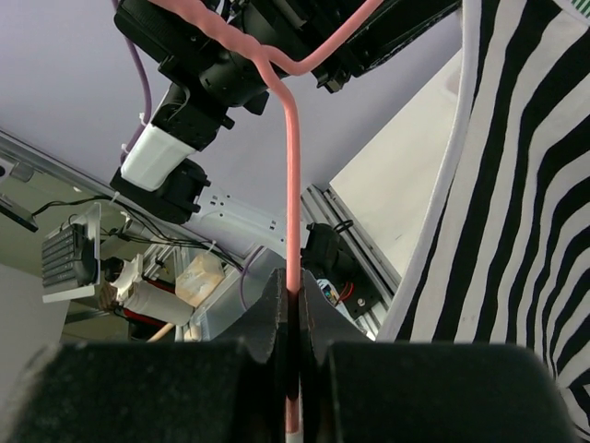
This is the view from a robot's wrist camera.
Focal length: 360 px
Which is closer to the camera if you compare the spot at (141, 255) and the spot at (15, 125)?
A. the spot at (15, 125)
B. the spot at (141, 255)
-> A
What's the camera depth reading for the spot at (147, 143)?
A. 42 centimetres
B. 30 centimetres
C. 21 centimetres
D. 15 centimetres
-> A
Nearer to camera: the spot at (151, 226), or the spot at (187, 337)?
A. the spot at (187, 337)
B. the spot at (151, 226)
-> B
